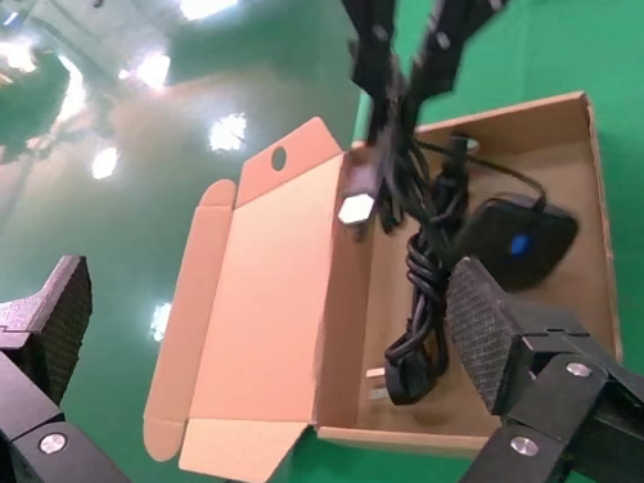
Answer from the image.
Distance between the point at column 432, row 165 and the point at column 450, row 384 please
[centimeters] Return JSON.
=> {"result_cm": 17.4}
From the camera's point of view, how much farther is the point at column 554, row 72 than the point at column 372, row 468? [centimeters] Return JSON.
=> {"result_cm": 6.9}
Checking: how far is the point at column 531, row 111 from my camera right now? [centimeters] Return JSON.
=> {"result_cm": 41.9}
Is the point at column 432, row 165 further away from the camera than the point at column 474, row 44? Return JSON.
=> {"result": false}
